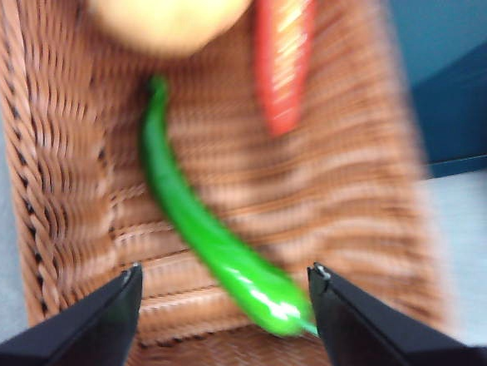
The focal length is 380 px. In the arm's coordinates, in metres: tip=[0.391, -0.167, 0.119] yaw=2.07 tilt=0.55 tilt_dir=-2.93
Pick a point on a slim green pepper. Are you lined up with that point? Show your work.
Slim green pepper: pixel (209, 234)
Spot straight below the gripper: (205, 271)
Error right in the picture ≈ 0.001 m
Error up in the picture ≈ 0.019 m
Picture right, in the arm's axes = (cos(yaw), sin(yaw)) = (cos(2.07), sin(2.07)) = (-0.479, 0.878)
Picture up, in the arm's axes = (-sin(yaw), cos(yaw)) = (-0.878, -0.479)
Move = error right × picture right + error up × picture up = 0.001 × (-0.479, 0.878) + 0.019 × (-0.878, -0.479) = (-0.017, -0.008) m
New position = tip + move = (0.391, -0.167) + (-0.017, -0.008) = (0.374, -0.175) m
Distance to move = √((-0.017)² + (-0.008)²) = 0.019 m
Lined up (within 0.02 m)? 0.019 < 0.02, so yes
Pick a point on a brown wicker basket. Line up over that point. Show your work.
Brown wicker basket: pixel (56, 166)
Spot straight below the gripper: (205, 271)
Error right in the picture ≈ -0.073 m
Error up in the picture ≈ 0.050 m
Picture right, in the arm's axes = (cos(yaw), sin(yaw)) = (cos(2.07), sin(2.07)) = (-0.479, 0.878)
Picture up, in the arm's axes = (-sin(yaw), cos(yaw)) = (-0.878, -0.479)
Move = error right × picture right + error up × picture up = -0.073 × (-0.479, 0.878) + 0.050 × (-0.878, -0.479) = (-0.009, -0.088) m
New position = tip + move = (0.391, -0.167) + (-0.009, -0.088) = (0.382, -0.255) m
Distance to move = √((-0.009)² + (-0.088)²) = 0.088 m
Lined up before moving (within 0.02 m)? 0.088 ≥ 0.02, so no
